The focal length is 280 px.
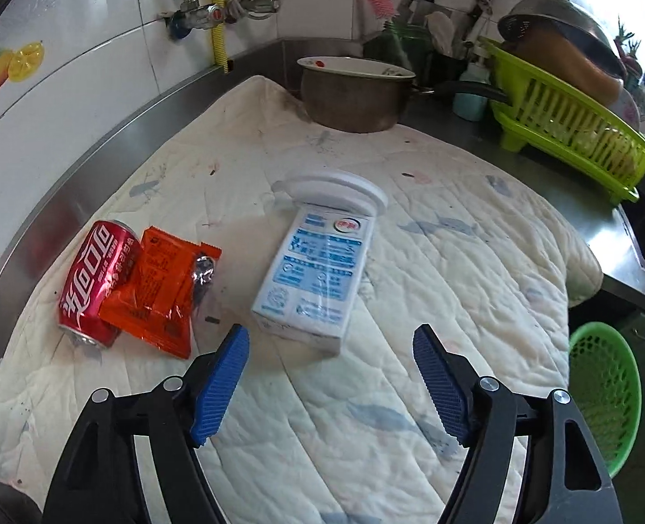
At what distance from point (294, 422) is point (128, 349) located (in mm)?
164

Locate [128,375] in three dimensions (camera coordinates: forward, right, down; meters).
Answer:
(0.184, -0.172, 0.101)

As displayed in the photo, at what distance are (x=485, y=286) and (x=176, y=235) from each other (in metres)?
0.32

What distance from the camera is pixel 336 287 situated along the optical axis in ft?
0.61

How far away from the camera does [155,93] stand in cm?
25.9

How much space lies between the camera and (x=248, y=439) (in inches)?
6.44

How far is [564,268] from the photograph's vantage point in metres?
0.24

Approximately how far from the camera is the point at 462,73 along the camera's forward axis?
15.68 inches

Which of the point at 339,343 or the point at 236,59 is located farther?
the point at 236,59

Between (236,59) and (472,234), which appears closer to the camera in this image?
(472,234)

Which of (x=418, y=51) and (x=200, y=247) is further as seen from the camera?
(x=418, y=51)

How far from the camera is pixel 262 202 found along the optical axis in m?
0.30

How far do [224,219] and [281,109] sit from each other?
0.27m

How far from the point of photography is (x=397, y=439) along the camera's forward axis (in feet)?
0.53

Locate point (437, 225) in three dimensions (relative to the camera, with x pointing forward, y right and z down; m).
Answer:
(0.271, 0.121, -0.038)

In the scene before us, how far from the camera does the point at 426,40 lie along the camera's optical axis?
1.302 ft

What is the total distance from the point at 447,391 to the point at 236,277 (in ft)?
0.67

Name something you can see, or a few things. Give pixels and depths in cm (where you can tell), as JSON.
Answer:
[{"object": "orange snack wrapper", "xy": [160, 290], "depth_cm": 19.0}, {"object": "round white lid", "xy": [334, 189], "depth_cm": 20.3}, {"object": "white quilted cloth", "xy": [441, 259], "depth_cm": 24.7}, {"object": "pot", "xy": [351, 98], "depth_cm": 33.3}, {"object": "basket", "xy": [606, 397]}, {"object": "green dish rack", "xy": [566, 134]}]
